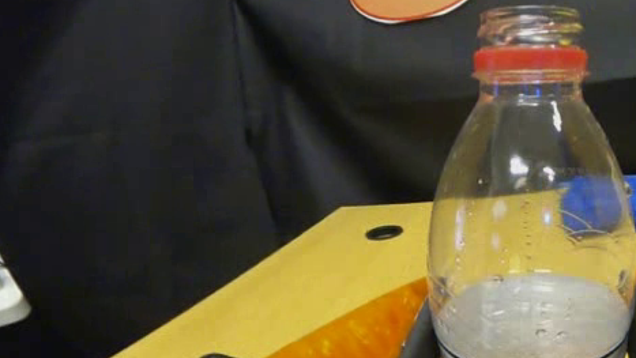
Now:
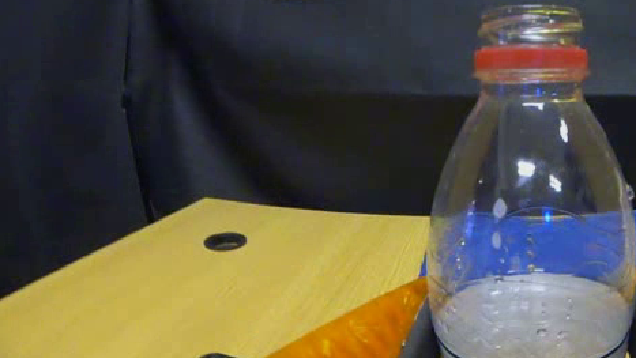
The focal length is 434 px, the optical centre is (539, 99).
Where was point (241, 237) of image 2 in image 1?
[398, 228]
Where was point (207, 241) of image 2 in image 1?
[368, 234]
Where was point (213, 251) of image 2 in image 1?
[375, 241]
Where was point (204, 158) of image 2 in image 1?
[331, 176]
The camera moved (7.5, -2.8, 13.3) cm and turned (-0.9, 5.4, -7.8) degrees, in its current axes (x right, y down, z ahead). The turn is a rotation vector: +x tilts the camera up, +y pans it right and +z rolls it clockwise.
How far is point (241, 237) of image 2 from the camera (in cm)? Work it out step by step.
Match in image 1: (398, 228)
Lens distortion: too large to triangulate
Depth by eye ~ 37.9 cm
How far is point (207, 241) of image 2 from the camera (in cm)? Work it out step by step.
Match in image 1: (368, 234)
Lens distortion: too large to triangulate
Depth by eye ~ 35.3 cm
